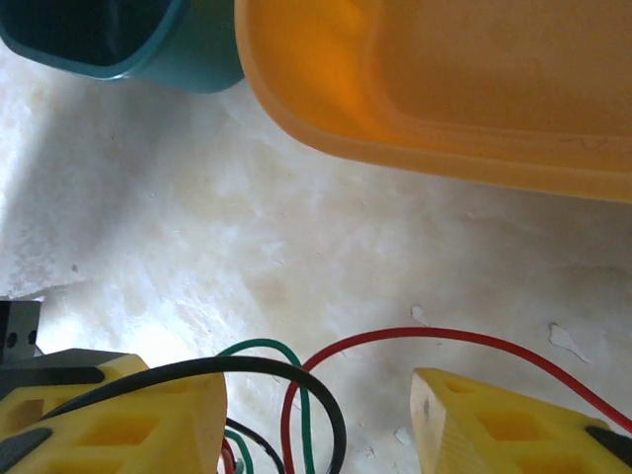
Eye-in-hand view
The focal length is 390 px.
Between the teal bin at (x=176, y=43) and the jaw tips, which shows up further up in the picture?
the teal bin at (x=176, y=43)
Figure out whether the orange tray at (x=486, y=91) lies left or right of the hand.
right
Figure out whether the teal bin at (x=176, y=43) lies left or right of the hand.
left
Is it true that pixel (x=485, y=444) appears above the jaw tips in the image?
no
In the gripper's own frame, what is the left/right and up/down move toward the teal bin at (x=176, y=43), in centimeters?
5.3 centimeters left, 7.6 centimeters up
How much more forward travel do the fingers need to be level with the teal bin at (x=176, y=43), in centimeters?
9.6 centimeters
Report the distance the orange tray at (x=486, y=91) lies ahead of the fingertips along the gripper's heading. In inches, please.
3.4 inches
